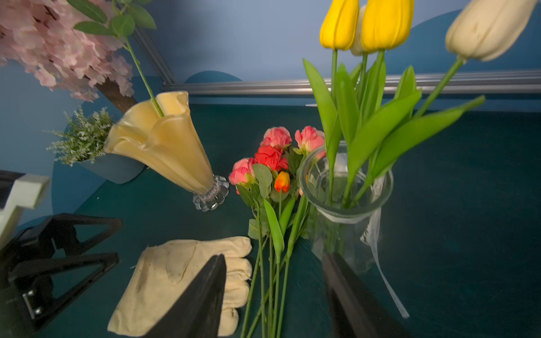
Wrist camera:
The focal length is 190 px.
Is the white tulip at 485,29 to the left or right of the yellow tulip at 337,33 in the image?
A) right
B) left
A) right
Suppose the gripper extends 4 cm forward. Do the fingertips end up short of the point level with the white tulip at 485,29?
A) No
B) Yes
B) Yes
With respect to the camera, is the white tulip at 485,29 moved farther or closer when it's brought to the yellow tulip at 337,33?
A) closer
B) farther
B) farther
